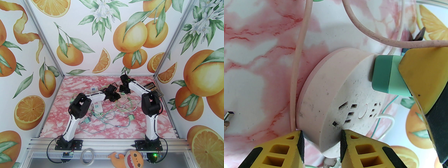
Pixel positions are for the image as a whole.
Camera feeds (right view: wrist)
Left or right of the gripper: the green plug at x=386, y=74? Right!
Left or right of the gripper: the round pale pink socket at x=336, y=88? Right!
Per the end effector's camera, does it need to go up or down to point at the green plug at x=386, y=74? I'd say up.
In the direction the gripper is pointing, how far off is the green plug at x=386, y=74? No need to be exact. It's 5mm.
